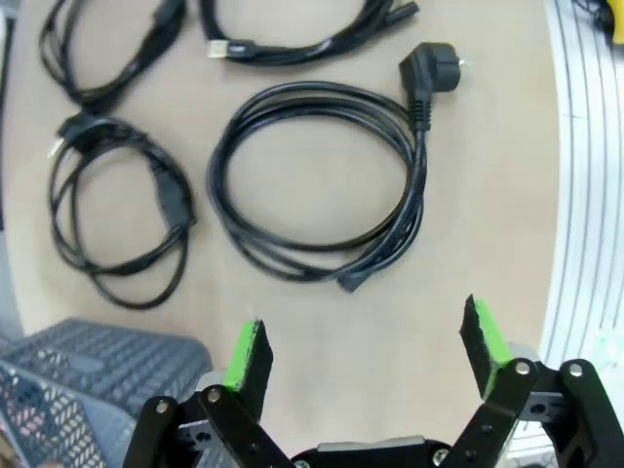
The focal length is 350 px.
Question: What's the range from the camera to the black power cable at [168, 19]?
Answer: 0.241 m

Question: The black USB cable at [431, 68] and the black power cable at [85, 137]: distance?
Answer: 0.288 m

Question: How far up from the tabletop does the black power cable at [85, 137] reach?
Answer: 0.038 m

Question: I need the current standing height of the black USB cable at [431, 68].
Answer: 0.035 m

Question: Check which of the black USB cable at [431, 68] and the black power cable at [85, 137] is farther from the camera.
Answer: the black power cable

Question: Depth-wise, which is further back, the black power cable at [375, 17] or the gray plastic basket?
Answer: the black power cable

